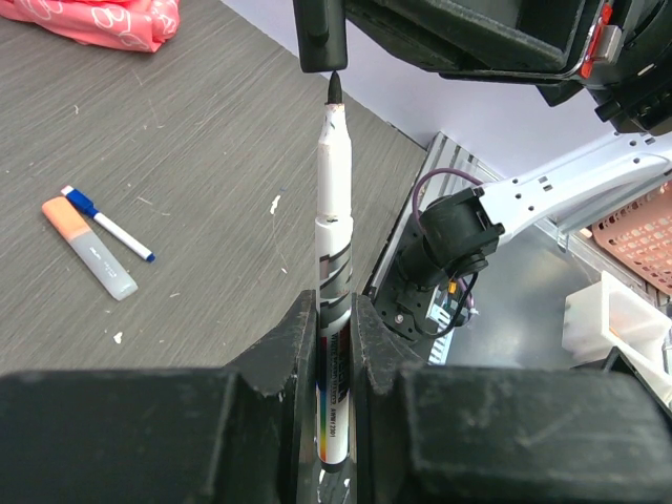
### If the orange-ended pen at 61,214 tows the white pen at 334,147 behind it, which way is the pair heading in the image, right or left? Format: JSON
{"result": "left"}

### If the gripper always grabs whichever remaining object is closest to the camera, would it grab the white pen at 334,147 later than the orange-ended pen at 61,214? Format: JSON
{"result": "no"}

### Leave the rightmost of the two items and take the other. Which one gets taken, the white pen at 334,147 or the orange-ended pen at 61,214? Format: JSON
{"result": "the orange-ended pen"}

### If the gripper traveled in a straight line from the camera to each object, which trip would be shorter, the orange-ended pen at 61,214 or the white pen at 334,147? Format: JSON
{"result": "the white pen"}

